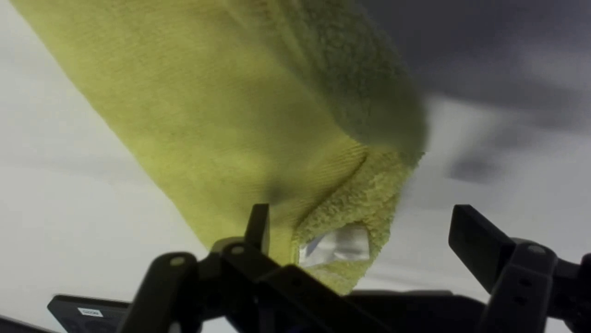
1. Depth to the towel @ [194, 115], please.
a) 29.4 cm b) 15.5 cm
b
2. Estimate the physical length of the white tag @ [339, 245] from the picture.
a) 1.2 cm b) 2.0 cm c) 3.5 cm d) 6.1 cm
c
